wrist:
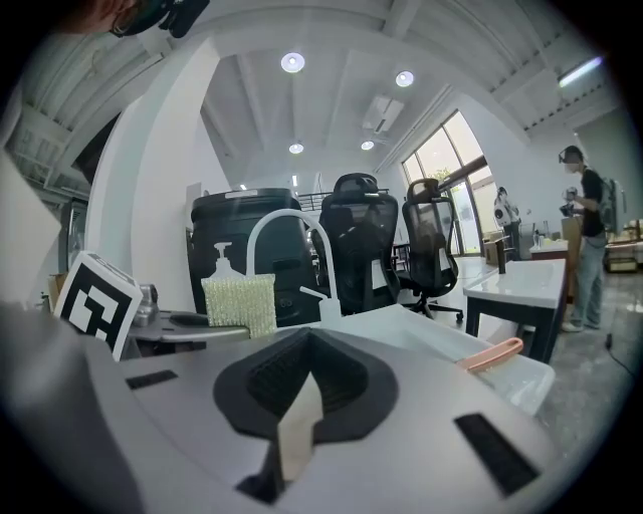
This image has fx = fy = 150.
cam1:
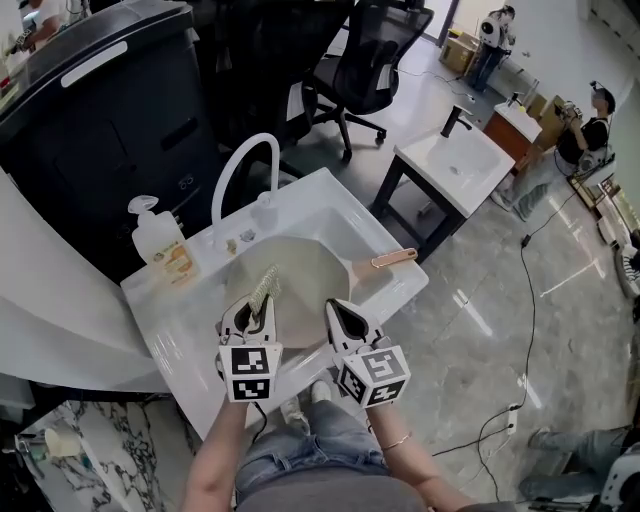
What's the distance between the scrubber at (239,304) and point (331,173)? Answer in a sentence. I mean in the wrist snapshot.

The Euclidean distance from the scrubber at (239,304) to point (331,173) measures 19.6 feet.

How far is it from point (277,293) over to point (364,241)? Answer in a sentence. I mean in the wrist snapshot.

The actual distance between point (277,293) and point (364,241) is close to 1.7 feet.

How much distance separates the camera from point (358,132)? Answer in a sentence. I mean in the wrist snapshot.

The image puts point (358,132) at a depth of 13.9 feet.

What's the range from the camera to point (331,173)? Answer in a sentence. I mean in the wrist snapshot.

Along the camera's viewing axis, point (331,173) is 17.1 feet out.

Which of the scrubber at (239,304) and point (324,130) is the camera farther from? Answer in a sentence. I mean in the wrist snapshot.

Of the two, the scrubber at (239,304) and point (324,130), the farther is point (324,130).

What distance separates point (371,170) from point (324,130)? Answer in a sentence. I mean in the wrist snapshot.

From point (371,170) to point (324,130) it is 7.9 feet.

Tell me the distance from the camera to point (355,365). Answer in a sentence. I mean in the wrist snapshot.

From the lens, point (355,365) is about 0.2 feet away.

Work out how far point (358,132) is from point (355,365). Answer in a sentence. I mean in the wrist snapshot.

The straight-line distance between point (358,132) and point (355,365) is 20.2 feet.

